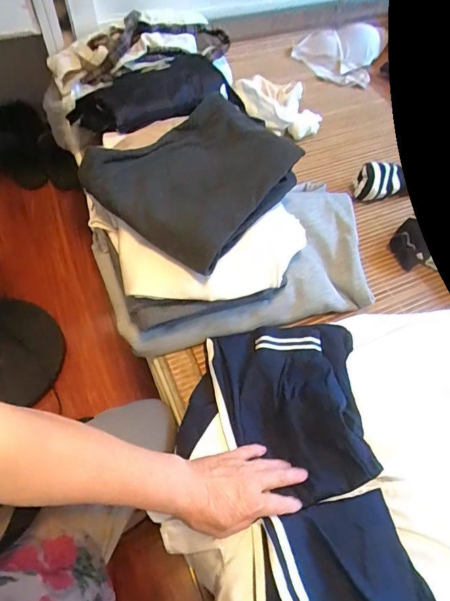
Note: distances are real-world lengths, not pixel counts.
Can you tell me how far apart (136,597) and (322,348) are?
2.236 ft

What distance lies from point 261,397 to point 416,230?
1.388 feet

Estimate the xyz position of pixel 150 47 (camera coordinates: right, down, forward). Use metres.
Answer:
(-0.143, -0.481, 0.757)

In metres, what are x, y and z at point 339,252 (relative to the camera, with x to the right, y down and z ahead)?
(0.186, -0.078, 0.648)

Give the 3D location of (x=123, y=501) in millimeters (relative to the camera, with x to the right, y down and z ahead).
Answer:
(-93, 184, 364)

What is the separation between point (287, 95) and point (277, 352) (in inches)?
23.28

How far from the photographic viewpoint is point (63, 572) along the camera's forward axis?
1.214 ft

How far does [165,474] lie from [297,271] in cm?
35.4

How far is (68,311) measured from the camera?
1345 millimetres

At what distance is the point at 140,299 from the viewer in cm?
50.4

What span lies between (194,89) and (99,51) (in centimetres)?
22.1

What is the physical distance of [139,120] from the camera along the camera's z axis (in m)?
0.69

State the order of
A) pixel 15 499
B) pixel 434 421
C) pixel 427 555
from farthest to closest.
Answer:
pixel 434 421
pixel 427 555
pixel 15 499

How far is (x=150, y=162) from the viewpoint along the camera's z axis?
519 millimetres

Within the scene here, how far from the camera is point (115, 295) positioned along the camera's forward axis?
583 mm

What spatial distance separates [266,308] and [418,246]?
31.6 centimetres

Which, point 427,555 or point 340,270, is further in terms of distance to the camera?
point 340,270

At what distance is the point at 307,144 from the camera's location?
2.841 feet

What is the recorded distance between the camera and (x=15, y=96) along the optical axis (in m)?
1.15

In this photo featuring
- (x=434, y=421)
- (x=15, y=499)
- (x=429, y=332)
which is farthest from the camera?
(x=429, y=332)

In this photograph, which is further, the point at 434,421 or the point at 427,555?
the point at 434,421

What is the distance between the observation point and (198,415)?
0.54 m

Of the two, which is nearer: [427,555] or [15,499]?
[15,499]
